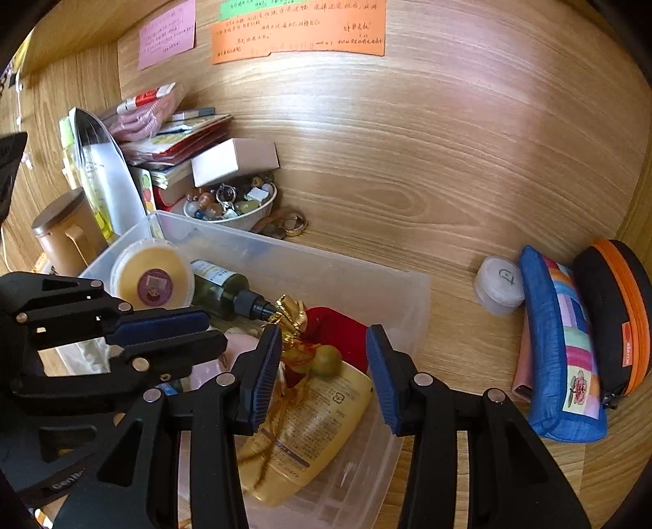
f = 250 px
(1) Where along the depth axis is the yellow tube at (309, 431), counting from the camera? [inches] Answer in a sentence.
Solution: The depth is 4.7 inches.
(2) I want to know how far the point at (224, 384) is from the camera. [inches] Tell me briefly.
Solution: Estimated at 2.9 inches.
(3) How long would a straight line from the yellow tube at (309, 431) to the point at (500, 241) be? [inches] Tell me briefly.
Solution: About 10.3 inches apart.
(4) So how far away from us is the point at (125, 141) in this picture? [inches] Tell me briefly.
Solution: 8.4 inches.
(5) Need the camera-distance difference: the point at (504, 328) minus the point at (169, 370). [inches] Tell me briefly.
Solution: by 4.7 inches
